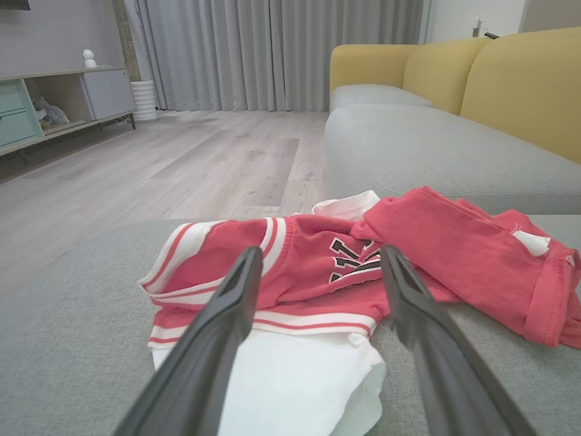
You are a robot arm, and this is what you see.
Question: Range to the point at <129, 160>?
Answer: 191 cm

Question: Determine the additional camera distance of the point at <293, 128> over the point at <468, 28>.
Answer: 67 cm

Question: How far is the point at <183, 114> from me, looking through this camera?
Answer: 338 cm

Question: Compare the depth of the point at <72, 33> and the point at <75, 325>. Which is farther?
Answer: the point at <72, 33>

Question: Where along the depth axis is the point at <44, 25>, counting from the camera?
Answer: 220 cm

